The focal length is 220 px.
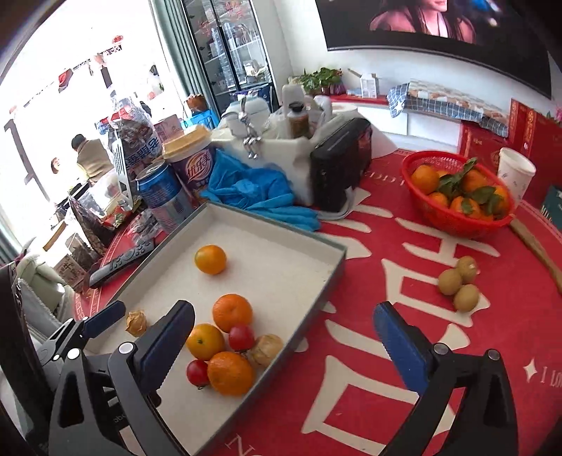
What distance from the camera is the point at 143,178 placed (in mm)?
246

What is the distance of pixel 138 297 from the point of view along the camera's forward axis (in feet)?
0.75

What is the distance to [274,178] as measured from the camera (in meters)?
0.27

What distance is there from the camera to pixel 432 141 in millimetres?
1103

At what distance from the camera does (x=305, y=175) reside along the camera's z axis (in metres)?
0.25

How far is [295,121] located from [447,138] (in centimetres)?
143.9

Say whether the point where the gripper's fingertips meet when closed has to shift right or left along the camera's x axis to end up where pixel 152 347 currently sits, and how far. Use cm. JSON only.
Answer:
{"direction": "left", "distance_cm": 5.2}

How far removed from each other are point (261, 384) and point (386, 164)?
1.219 feet

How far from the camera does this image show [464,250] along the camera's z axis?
0.18 m

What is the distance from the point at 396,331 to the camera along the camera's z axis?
0.08m

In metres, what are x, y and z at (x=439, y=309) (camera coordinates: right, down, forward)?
(0.144, 0.064, 0.155)

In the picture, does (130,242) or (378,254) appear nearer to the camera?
(378,254)

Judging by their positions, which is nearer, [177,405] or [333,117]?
[177,405]

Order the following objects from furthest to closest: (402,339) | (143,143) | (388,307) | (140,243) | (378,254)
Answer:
(143,143)
(140,243)
(378,254)
(388,307)
(402,339)

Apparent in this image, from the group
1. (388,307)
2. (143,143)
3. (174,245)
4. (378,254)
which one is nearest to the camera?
(388,307)

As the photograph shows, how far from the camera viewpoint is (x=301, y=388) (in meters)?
0.14

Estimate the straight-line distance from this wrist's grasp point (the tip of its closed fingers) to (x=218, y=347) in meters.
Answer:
0.07

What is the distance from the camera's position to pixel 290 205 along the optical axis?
264 mm

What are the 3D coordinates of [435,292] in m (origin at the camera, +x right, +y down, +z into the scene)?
(0.146, 0.050, 0.166)

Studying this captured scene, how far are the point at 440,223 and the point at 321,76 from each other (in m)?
1.74

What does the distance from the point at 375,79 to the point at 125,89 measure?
3.36 meters

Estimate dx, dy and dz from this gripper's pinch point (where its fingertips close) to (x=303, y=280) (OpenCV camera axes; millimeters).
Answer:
(19, 3, 82)

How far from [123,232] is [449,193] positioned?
22.79 inches

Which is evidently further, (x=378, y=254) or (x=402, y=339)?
(x=378, y=254)

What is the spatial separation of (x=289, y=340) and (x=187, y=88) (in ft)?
8.29

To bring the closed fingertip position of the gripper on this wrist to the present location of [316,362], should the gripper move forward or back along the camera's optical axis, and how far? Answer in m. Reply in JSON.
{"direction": "forward", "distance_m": 0.026}

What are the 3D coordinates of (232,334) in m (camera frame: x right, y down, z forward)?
(-0.038, 0.073, 0.152)
